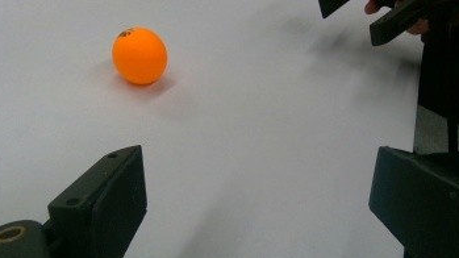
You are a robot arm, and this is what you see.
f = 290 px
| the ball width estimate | 4 centimeters |
